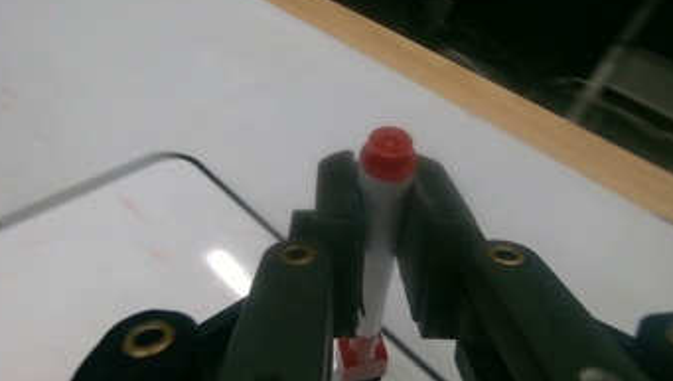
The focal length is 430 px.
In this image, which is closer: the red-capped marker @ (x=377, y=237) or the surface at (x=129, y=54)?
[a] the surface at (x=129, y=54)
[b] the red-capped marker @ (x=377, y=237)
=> [b] the red-capped marker @ (x=377, y=237)
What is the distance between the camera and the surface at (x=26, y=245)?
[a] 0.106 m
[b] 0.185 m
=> [b] 0.185 m
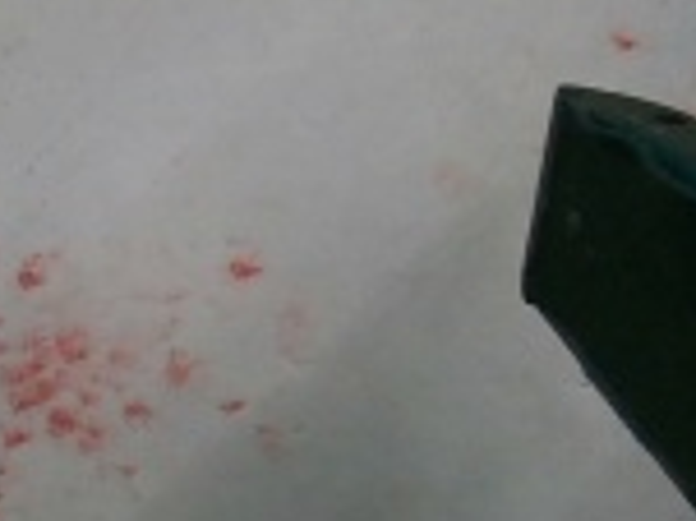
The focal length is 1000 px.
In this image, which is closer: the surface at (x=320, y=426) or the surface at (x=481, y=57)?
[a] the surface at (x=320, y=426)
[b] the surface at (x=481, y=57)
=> [a] the surface at (x=320, y=426)
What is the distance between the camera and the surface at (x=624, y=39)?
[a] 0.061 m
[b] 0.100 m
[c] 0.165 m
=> [c] 0.165 m
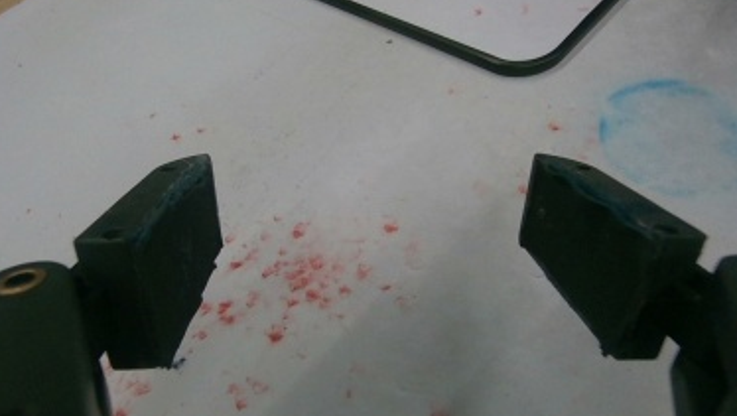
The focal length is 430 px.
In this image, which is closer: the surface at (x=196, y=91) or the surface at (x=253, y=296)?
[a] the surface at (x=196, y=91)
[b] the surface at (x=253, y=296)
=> [b] the surface at (x=253, y=296)
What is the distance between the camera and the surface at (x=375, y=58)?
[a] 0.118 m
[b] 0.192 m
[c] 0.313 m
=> [b] 0.192 m
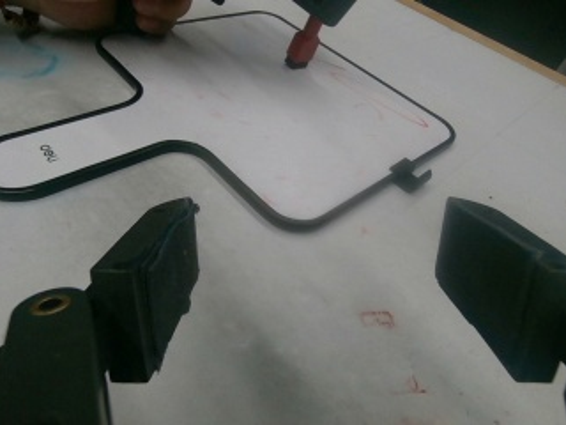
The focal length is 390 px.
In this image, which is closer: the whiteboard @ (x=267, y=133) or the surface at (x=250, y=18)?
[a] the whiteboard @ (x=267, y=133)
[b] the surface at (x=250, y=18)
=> [a] the whiteboard @ (x=267, y=133)
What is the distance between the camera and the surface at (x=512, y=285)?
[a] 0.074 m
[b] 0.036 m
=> [a] 0.074 m
